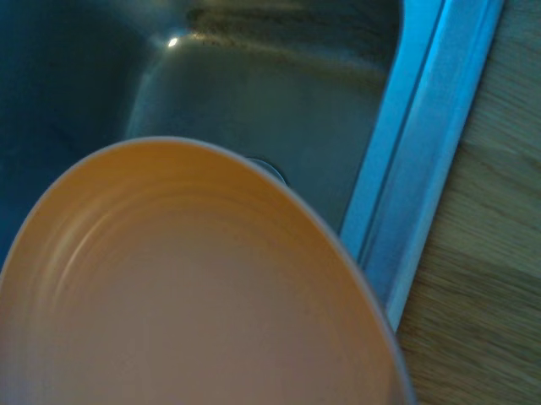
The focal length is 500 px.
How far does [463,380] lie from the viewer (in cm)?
23.5

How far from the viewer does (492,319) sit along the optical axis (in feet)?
0.759

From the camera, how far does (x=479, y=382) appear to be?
0.232m

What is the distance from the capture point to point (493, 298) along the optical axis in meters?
0.232

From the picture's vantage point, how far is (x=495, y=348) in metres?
0.230

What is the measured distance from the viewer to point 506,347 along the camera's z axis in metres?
0.228

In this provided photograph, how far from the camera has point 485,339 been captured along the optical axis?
23.2 centimetres
